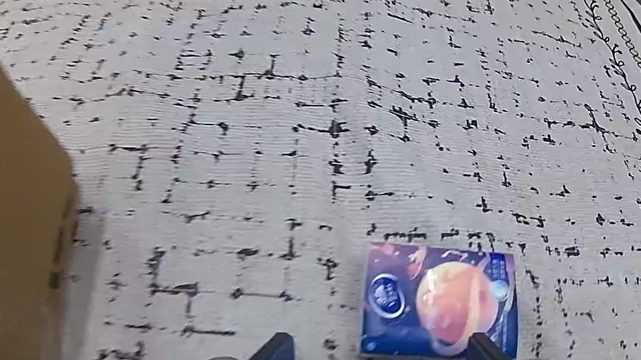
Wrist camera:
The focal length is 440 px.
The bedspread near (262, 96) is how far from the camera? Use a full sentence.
The bedspread near (262, 96) lies at roughly 0.244 metres from the camera.
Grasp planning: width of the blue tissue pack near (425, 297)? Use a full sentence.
The breadth of the blue tissue pack near (425, 297) is about 0.050 metres.
